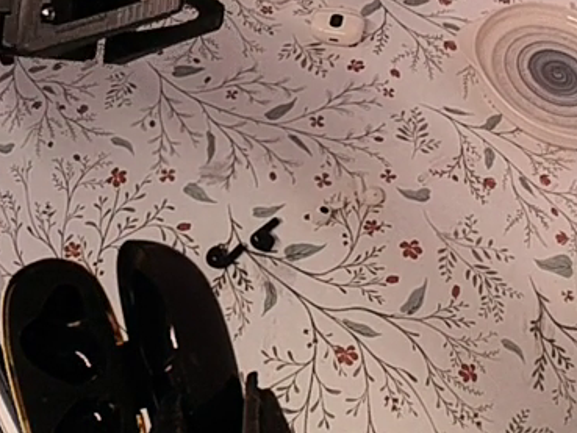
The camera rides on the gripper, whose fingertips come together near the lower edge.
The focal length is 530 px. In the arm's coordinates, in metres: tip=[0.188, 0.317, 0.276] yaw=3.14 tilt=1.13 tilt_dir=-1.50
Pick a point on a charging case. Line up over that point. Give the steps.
Charging case: pixel (88, 383)
Spot straight below the gripper: (220, 411)
Gap right in the picture ≈ -0.024 m
Gap up in the picture ≈ 0.004 m
Picture right, in the arm's axes = (cos(yaw), sin(yaw)) = (cos(3.14), sin(3.14)) = (-1.000, 0.002)
Picture up, in the arm's axes = (-sin(yaw), cos(yaw)) = (-0.002, -1.000)
Move = gap right × picture right + gap up × picture up = -0.024 × (-1.000, 0.002) + 0.004 × (-0.002, -1.000) = (0.024, -0.004) m
Target = tip + move = (0.188, 0.317) + (0.024, -0.004) = (0.212, 0.313) m
Length of the move = √(0.024² + (-0.004)²) = 0.024 m
Lined up already (within 0.02 m)? 0.024 ≥ 0.02, so no
